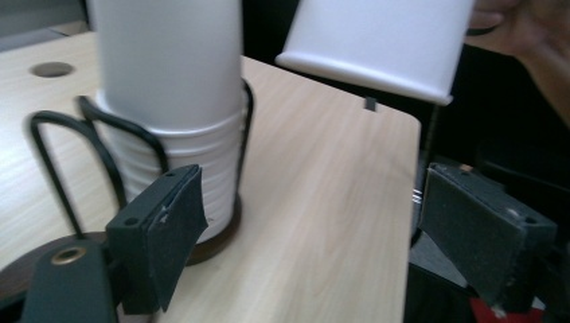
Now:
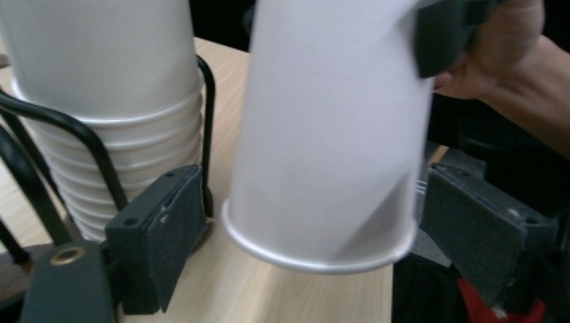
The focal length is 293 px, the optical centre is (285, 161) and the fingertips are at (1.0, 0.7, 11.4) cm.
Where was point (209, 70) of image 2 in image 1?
[250, 91]
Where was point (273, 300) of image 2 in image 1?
[293, 299]
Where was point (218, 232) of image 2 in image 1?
[246, 232]
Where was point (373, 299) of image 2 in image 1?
[385, 306]
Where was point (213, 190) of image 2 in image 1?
[246, 196]
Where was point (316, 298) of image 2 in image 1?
[333, 300]
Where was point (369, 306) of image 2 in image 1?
[381, 312]
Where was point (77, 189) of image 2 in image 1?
[137, 187]
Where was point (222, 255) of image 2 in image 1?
[249, 253]
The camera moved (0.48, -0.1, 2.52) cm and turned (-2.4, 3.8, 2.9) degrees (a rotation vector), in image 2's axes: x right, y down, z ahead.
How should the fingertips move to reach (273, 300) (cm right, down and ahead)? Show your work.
Match in image 1: (293, 299)
Lens distortion: small
Corrected for the turn = (293, 299) rotated by (2.4, -3.8, -2.9) degrees = (280, 284)
Shift in y = 284 - 300 = -16 px
Pixels from centre = 284 - 161 = 123 px
Depth = (focal length * move down - pixels from centre * move ahead) / shift = (293 * (-0.1) - 123 * 2.52) / (-16) = (-29.3 - 309.96) / (-16) = -339.26 / (-16) = 21.2 cm
Right of the camera = (x - centre x) * depth / focal length = (273 - 285) * 21.2 / 293 = -0.9 cm
Down from the camera = (y - centre y) * depth / focal length = (300 - 161) * 21.2 / 293 = 10.1 cm
From the fingertips = (right, down, depth) - fingertips = (-0.9, 10.1, 21.2) - (1.0, 0.7, 11.4) = (-1.9, 9.4, 9.8) cm
Between the fingers? no
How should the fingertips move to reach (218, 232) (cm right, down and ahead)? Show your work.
Match in image 1: (246, 232)
Lens distortion: small
Corrected for the turn = (246, 232) rotated by (2.4, -3.8, -2.9) degrees = (230, 222)
Shift in x = 230 - 218 = 12 px
Pixels from centre = 230 - 285 = -55 px
Depth = (focal length * move right - pixels from centre * move ahead) / shift = (293 * 0.48 - (-55) * 2.52) / 12 = (140.64 - (-138.6)) / 12 = 279.24 / 12 = 23.3 cm
Right of the camera = (x - centre x) * depth / focal length = (218 - 285) * 23.3 / 293 = -5.3 cm
Down from the camera = (y - centre y) * depth / focal length = (232 - 161) * 23.3 / 293 = 5.6 cm
From the fingertips = (right, down, depth) - fingertips = (-5.3, 5.6, 23.3) - (1.0, 0.7, 11.4) = (-6.3, 4.9, 11.9) cm
Between the fingers? no
